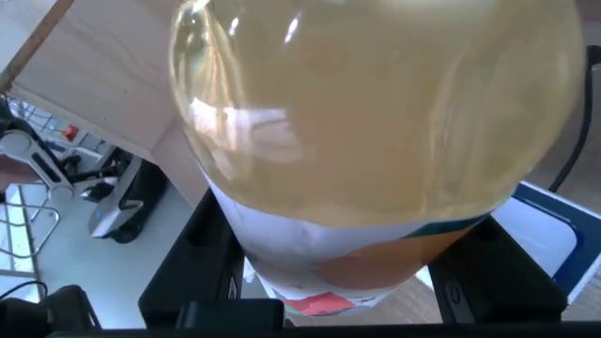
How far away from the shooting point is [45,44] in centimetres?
47.7

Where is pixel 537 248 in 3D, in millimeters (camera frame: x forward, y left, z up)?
(227, -178, -61)

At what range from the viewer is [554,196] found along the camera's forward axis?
23.4 centimetres

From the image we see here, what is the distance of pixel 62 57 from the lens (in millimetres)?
496

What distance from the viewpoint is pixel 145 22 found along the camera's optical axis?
53.6cm

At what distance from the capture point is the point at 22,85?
0.485 metres

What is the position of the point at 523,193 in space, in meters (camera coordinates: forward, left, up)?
(0.246, -0.180, -0.022)

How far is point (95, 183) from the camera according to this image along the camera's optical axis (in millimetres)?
1634

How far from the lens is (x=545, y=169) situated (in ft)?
0.827

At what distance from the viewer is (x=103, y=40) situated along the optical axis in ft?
1.695

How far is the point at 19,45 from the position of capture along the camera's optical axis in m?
0.467

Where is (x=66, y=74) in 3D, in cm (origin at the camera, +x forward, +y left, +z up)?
(51.0, 39.3, 15.6)
